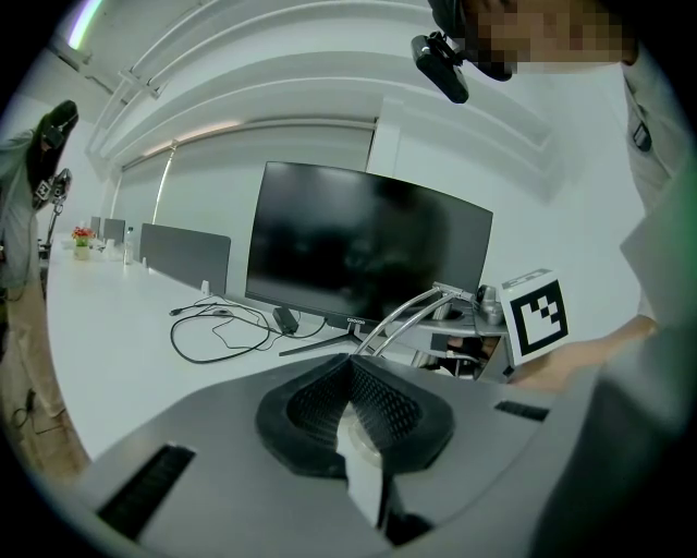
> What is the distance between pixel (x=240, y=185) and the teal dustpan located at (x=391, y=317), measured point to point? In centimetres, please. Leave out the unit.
No teal dustpan in view
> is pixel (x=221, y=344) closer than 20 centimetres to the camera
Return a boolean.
False
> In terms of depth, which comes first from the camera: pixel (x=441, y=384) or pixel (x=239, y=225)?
pixel (x=441, y=384)
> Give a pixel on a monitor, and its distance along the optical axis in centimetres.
(x=365, y=246), 37.4 centimetres
